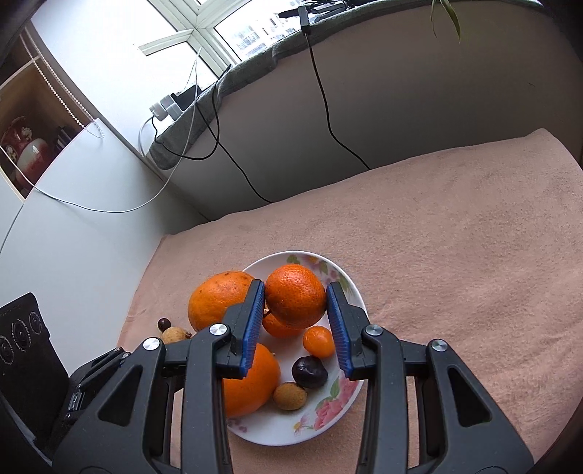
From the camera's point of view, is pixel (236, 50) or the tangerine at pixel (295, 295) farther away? pixel (236, 50)
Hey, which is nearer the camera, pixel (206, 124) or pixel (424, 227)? pixel (424, 227)
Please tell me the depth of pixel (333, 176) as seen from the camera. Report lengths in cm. 43.1
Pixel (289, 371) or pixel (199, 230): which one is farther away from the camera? pixel (199, 230)
